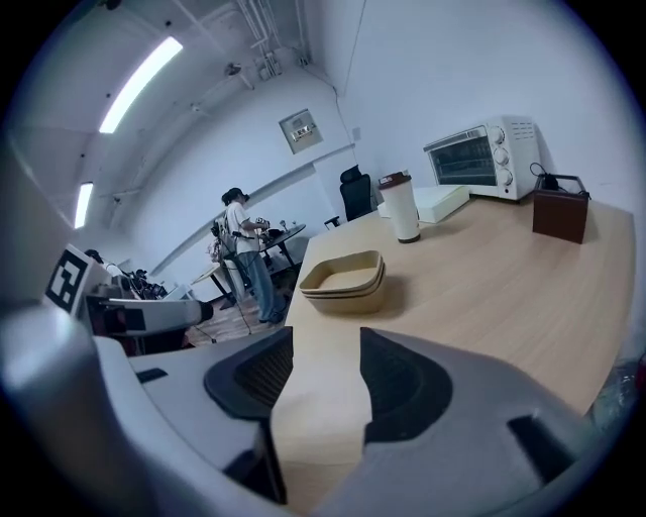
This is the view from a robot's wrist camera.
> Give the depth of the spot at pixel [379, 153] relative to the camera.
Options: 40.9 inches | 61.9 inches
61.9 inches
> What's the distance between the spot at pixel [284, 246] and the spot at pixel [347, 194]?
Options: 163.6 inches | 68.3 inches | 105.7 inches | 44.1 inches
44.1 inches
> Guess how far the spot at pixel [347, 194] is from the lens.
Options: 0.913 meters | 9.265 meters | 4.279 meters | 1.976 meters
1.976 meters
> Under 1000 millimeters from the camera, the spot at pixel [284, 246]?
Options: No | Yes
No
